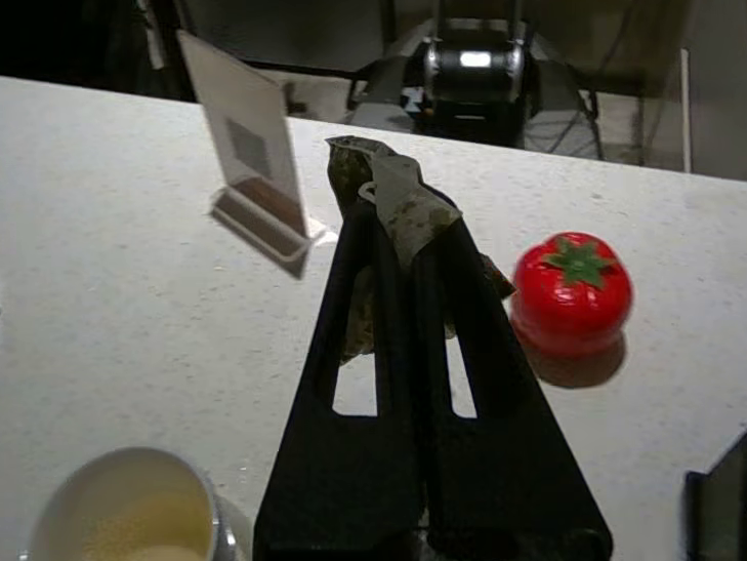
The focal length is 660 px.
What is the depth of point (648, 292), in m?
0.470
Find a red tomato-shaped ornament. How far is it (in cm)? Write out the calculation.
Location: (572, 290)
Edge pixels: (568, 359), (574, 232)
Size in pixels = √((574 − 568)² + (359 − 232)²) = 127 px
Real size ≈ 8.2 cm
Distance = focal length × real size ÷ size in pixels = 660 × 8.2 ÷ 127 = 42.6 cm
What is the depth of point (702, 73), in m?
1.091
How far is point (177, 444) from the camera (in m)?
0.433
